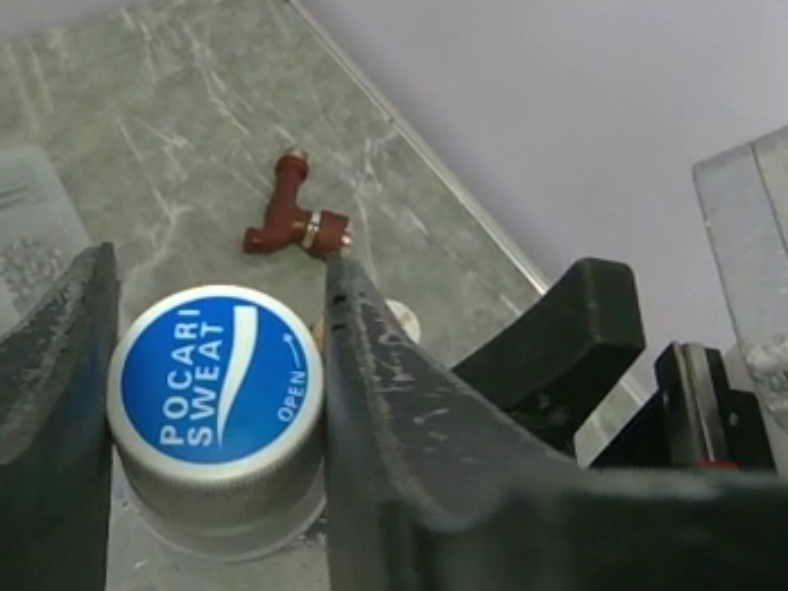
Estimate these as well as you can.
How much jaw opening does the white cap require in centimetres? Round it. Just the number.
2

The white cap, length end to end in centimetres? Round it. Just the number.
4

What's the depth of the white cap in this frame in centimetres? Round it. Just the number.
13

